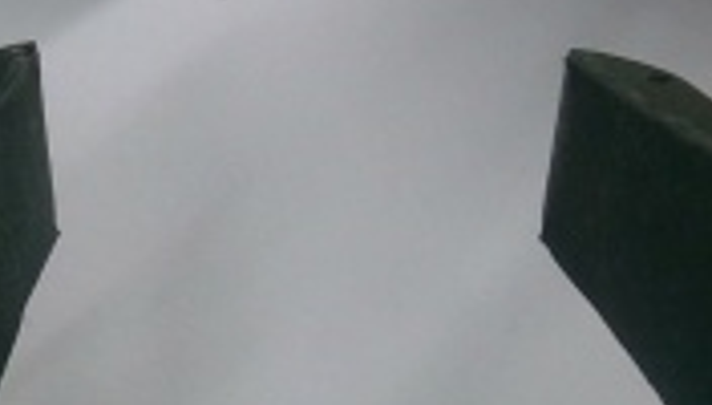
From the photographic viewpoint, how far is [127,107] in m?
0.171

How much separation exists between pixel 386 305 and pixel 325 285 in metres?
0.013

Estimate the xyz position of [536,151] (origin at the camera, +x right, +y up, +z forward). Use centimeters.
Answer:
(4.0, 1.2, 20.7)

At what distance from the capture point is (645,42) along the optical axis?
234 mm

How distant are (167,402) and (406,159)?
0.240ft

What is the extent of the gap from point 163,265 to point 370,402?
46mm

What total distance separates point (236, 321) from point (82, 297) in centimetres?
2.8

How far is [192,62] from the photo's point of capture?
0.592 feet

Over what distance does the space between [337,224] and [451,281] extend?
0.085 feet

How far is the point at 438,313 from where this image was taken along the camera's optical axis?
0.180 metres

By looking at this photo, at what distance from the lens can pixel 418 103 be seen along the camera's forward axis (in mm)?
199

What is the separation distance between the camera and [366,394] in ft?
0.547

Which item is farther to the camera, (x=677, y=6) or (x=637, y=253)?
(x=677, y=6)

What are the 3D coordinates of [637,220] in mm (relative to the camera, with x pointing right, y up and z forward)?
(29, -2, 98)

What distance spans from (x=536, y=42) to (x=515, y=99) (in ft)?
0.062

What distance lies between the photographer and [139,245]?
0.161 m

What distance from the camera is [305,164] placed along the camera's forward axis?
18.2 cm

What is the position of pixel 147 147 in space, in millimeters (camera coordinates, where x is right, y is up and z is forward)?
(-41, 11, 169)

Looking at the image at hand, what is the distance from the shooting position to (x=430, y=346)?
6.94 inches
